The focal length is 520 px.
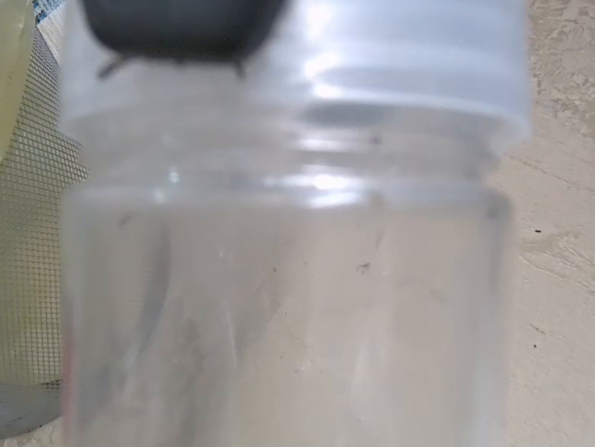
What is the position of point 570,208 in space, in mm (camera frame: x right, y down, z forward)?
(174, -8, 337)

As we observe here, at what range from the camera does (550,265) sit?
0.316 m

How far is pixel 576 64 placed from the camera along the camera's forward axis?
0.419m

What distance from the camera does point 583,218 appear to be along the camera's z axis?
0.330m

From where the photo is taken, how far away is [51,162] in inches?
11.34

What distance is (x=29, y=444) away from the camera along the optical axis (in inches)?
13.47

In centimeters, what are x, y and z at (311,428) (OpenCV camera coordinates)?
(0.1, 2.2, 5.8)

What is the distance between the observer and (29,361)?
0.321 metres

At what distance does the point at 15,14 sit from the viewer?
245mm

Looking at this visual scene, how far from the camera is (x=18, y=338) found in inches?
12.00

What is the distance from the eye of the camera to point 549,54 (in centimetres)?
43.4
